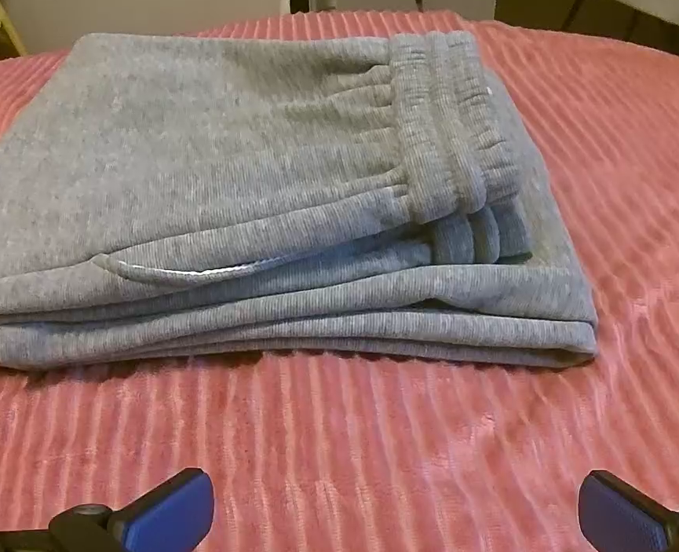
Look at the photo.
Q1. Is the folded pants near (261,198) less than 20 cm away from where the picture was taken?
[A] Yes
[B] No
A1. [B] No

